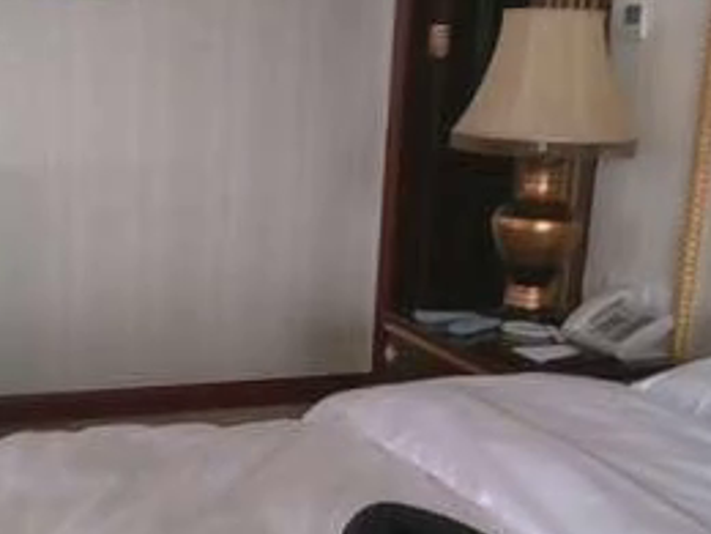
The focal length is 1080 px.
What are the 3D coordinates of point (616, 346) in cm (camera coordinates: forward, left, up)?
(227.6, -54.0, -16.9)

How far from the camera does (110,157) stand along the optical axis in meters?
3.44

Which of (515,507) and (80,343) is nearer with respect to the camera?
(515,507)

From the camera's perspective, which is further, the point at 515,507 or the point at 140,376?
the point at 140,376

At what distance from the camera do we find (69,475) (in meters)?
1.37

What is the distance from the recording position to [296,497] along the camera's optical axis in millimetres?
1342

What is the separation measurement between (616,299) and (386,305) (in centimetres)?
148.7

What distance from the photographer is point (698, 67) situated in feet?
8.06

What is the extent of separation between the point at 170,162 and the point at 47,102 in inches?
17.18

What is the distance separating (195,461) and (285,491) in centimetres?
17.5

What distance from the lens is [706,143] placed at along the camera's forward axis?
2412mm

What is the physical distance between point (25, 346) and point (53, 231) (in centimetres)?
38.3

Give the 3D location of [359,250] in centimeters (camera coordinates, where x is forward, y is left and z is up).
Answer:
(387.7, -0.9, 5.3)

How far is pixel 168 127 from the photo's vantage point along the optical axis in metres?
3.50

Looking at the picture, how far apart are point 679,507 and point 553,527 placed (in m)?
0.15

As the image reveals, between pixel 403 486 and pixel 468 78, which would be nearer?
pixel 403 486

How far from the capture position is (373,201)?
386.7 cm

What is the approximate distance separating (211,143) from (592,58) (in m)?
1.46

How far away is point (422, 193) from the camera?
3.76m

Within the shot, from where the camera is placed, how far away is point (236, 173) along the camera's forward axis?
363.0cm

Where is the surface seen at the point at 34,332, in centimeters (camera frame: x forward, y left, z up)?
(341.7, 103.9, -21.4)
